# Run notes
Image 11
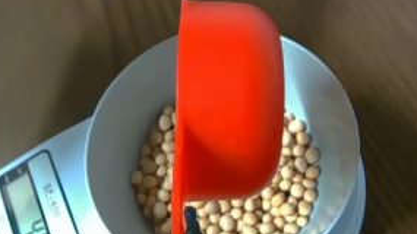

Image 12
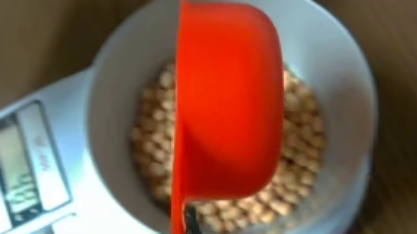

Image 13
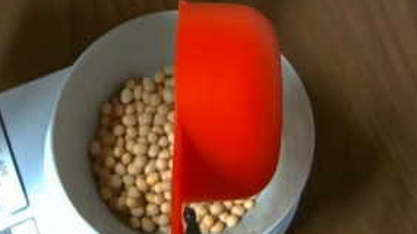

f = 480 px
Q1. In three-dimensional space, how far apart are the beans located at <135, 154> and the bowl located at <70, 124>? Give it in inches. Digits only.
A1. 1.4

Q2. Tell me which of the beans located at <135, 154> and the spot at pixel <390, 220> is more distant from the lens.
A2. spot at pixel <390, 220>

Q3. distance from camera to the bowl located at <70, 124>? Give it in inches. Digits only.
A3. 8.9

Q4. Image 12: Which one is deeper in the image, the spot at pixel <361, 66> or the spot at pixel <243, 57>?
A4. spot at pixel <361, 66>

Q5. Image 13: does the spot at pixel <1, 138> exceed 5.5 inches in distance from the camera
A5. yep

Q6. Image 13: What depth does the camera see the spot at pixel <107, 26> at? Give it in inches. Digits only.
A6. 12.7

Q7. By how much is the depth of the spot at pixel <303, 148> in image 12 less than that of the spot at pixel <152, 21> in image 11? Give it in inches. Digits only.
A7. 4.7

